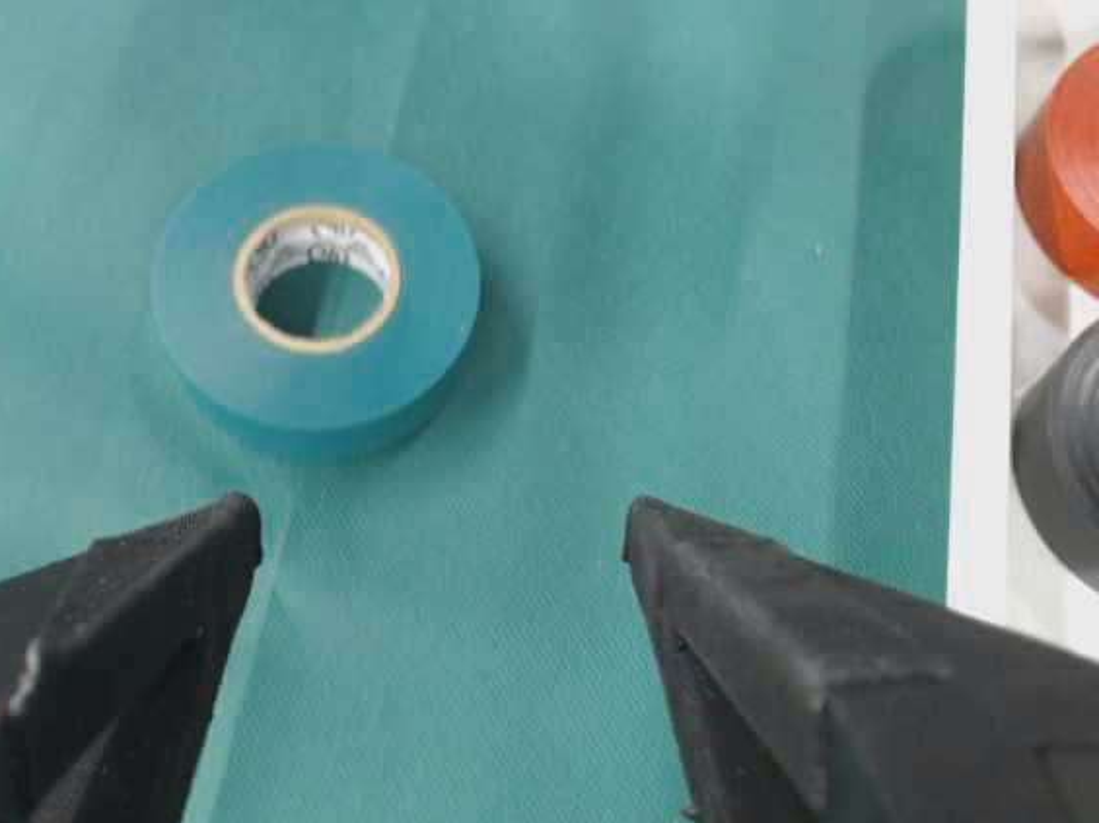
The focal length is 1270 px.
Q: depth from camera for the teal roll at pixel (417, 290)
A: 11 in from the camera.
